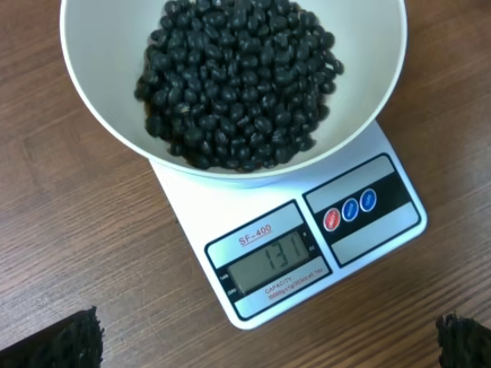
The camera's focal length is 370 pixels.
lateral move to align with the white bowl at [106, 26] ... left by 9.6 cm
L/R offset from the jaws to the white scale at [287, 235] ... right by 0.5 cm
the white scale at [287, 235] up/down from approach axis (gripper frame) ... down by 5.4 cm
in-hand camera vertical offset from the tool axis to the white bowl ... up by 7.2 cm
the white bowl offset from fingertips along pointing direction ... 15.4 cm
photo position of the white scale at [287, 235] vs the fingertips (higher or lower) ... higher
